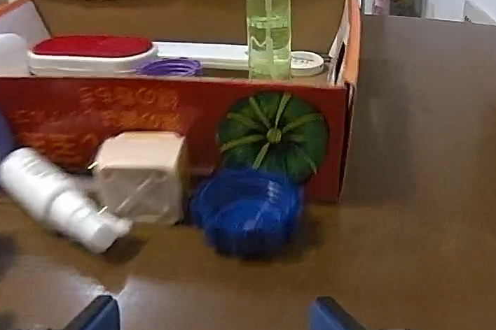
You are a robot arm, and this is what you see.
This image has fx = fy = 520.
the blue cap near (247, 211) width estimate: 5.3 cm
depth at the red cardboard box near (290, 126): 25.9 cm
